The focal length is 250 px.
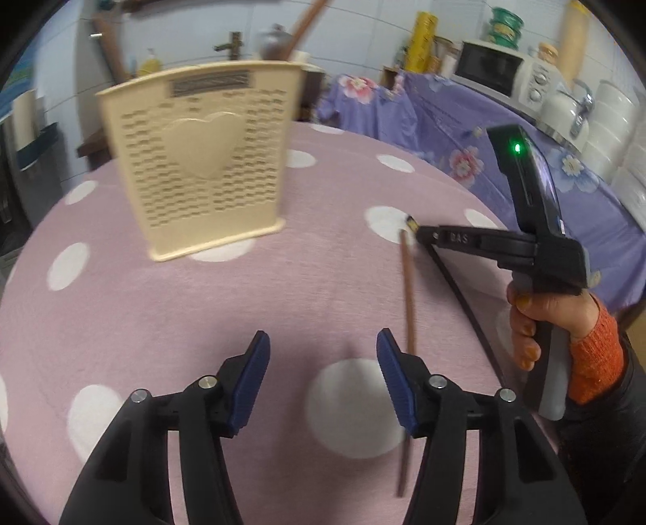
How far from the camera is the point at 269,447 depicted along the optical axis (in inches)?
4.50

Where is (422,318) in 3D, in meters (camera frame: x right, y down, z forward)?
(0.082, 0.039, 0.191)

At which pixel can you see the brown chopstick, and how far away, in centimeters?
(408, 307), 19.7 centimeters

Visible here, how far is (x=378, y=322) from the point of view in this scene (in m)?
0.183

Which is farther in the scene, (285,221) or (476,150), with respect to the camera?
(476,150)

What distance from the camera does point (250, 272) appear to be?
0.643ft

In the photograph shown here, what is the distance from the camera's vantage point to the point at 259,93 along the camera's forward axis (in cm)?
12.7

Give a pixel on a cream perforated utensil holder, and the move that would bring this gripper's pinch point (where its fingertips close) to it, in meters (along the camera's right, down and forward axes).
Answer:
(201, 170), offset (-0.087, -0.107, 0.020)

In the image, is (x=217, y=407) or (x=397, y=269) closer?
(x=217, y=407)

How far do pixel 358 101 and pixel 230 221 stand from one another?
678 mm

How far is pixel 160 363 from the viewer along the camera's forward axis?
0.132 metres

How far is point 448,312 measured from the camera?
20.0 cm

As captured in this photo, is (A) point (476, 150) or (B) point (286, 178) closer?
(B) point (286, 178)

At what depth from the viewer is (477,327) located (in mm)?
192

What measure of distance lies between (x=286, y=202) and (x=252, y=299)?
13.2 cm

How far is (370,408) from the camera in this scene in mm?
139

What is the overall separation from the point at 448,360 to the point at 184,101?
25.9 centimetres

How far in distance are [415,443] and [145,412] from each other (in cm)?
15.1

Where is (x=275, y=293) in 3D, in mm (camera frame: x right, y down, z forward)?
(-37, 17, 187)
